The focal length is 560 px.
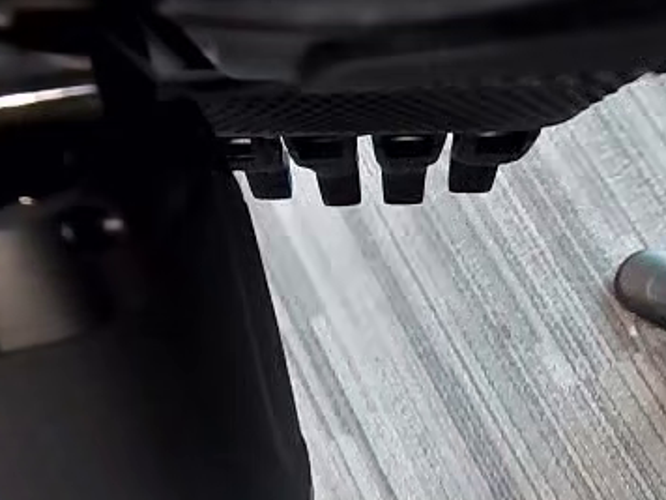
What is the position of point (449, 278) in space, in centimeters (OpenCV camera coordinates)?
(12.5, 3.1, 59.4)

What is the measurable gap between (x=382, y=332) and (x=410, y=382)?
2.45 inches

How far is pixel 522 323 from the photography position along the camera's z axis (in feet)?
1.84

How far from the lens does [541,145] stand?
0.57 metres

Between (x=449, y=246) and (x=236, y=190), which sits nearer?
(x=236, y=190)

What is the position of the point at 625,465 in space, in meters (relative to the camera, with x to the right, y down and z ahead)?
(0.272, 0.200, 0.509)

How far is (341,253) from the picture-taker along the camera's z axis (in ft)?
2.12

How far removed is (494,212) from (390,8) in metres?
0.57

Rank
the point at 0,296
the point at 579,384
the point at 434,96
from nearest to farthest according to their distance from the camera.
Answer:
the point at 0,296, the point at 434,96, the point at 579,384

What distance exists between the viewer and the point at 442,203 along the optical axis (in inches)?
23.88

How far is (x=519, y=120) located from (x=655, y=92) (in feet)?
1.85

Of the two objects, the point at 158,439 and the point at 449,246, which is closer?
the point at 158,439

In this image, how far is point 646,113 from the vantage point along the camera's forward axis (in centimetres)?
53.9

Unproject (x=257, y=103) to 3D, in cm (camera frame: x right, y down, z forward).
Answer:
(-0.8, -1.5, 5.9)

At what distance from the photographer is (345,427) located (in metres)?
0.62

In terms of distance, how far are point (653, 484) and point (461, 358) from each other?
0.667 feet

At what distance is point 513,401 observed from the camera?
554mm

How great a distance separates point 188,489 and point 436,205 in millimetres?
578

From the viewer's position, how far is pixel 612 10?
1.74 inches

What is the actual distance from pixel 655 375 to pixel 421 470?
0.805 ft

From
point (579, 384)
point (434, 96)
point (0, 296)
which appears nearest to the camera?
point (0, 296)

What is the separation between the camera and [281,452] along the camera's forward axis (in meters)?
0.06
